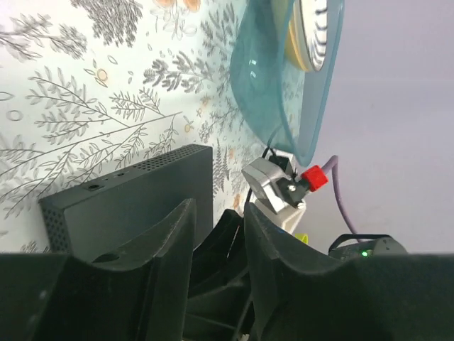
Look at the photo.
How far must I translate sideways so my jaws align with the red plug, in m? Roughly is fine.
0.08 m right

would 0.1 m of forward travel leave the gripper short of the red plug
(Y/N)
N

